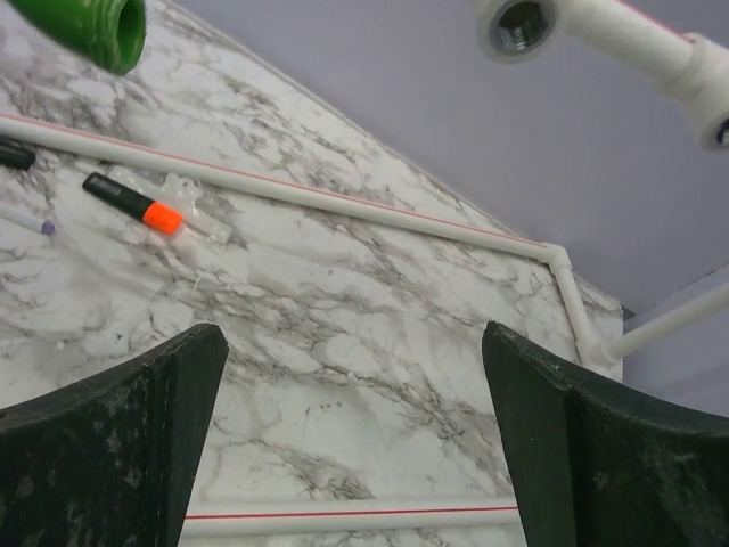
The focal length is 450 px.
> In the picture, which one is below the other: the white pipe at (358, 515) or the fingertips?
the white pipe at (358, 515)
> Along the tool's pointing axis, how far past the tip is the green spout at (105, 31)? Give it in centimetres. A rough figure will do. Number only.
2
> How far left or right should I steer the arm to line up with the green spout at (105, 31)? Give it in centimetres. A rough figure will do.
5 to the left
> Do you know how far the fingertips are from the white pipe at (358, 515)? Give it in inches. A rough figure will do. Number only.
13
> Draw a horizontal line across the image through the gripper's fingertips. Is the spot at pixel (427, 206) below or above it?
above
